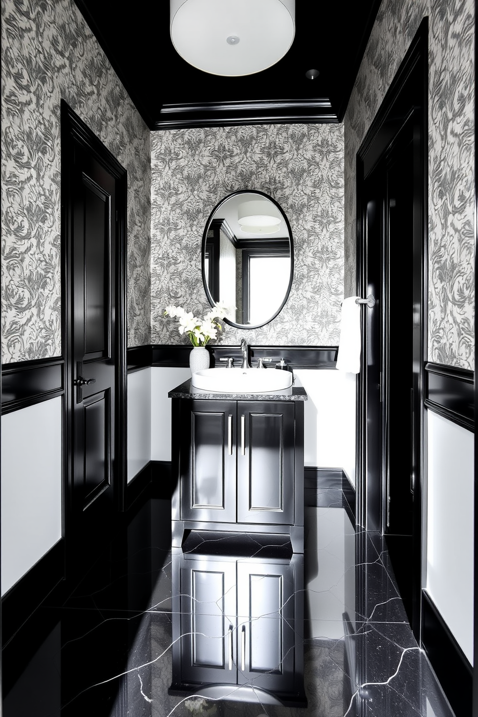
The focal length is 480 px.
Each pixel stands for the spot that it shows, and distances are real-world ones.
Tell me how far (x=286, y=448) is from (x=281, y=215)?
5.35ft

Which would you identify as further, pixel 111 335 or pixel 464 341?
pixel 111 335

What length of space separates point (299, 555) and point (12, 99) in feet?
7.40

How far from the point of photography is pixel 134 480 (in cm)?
304

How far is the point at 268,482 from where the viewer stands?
241 centimetres

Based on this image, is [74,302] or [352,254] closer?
[74,302]

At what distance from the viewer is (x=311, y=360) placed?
3240 mm

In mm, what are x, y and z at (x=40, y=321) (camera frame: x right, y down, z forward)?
(-776, -144, 1875)

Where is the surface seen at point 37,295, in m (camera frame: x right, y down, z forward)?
(-0.78, -0.24, 1.85)

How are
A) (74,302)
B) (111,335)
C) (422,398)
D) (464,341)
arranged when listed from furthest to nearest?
(111,335) > (74,302) > (422,398) > (464,341)

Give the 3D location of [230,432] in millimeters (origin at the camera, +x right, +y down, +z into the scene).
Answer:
(-44, 370, 2387)

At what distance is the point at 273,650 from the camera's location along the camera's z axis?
64.6 inches

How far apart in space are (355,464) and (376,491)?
10.2 inches

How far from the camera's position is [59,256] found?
2053mm

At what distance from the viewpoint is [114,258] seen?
2729 mm

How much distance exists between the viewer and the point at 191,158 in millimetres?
3285

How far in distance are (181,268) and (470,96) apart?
7.58 feet

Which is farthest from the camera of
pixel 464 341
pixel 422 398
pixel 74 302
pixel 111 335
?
pixel 111 335

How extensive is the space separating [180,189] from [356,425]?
196cm

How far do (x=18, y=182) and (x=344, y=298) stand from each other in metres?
2.02

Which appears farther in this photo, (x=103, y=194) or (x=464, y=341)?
(x=103, y=194)

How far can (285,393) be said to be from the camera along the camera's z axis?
240cm

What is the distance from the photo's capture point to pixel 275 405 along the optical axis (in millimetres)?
2408
